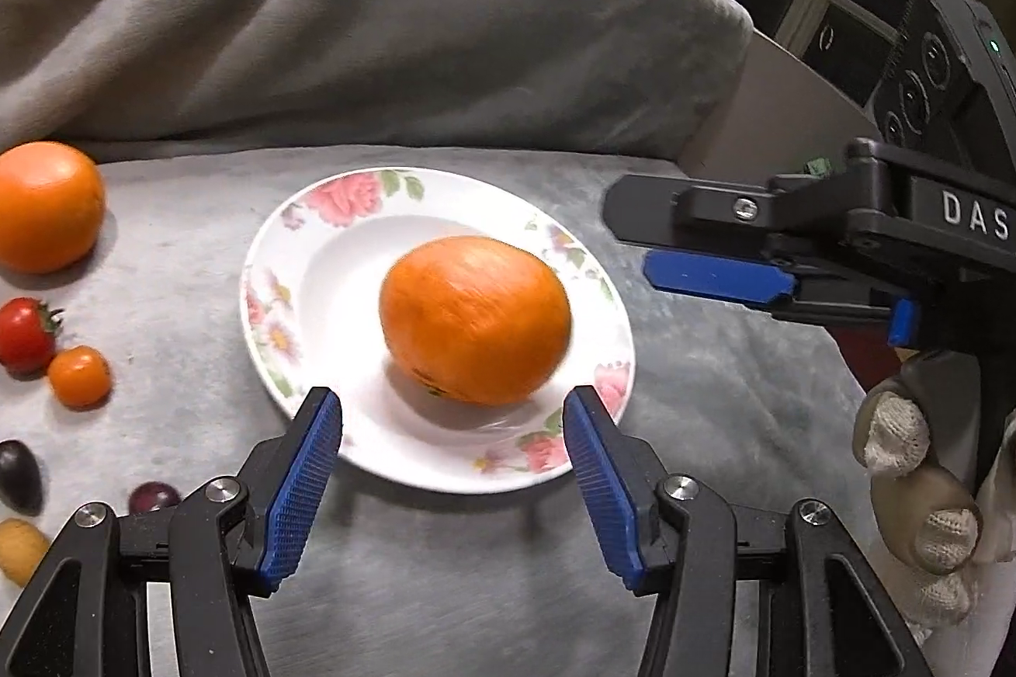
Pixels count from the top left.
Prompt: The dark plum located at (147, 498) is fixed in place; which horizontal direction should the smooth orange located at (474, 315) be shifted to reach it?
Response: Left

Prompt: Within the camera frame, is the dark plum situated up or down from the smooth orange located at (474, 315)?
Response: Down

Prompt: Is the smooth orange located at (474, 315) slimmer than 10 cm? Write 1 for yes and 0 for no.
Response: 1

